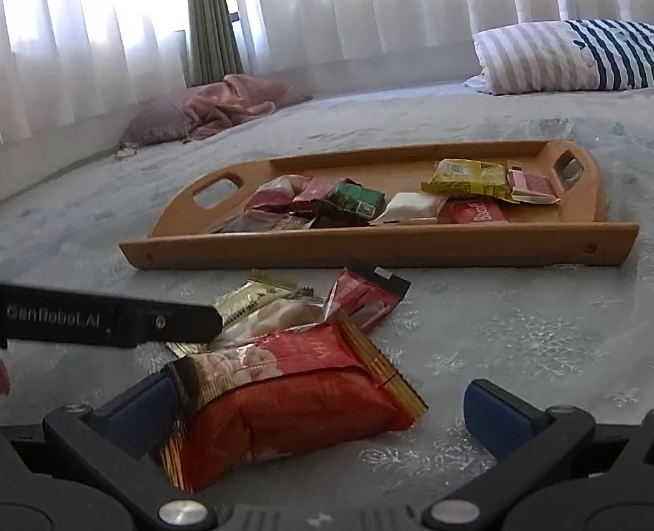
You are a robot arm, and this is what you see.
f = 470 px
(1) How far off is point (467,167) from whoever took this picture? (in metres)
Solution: 0.374
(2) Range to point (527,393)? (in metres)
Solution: 0.166
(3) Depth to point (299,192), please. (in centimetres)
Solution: 42.8
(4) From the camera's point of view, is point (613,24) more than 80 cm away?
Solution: Yes
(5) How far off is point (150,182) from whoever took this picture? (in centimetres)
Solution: 71.2
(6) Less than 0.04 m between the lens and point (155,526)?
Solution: No
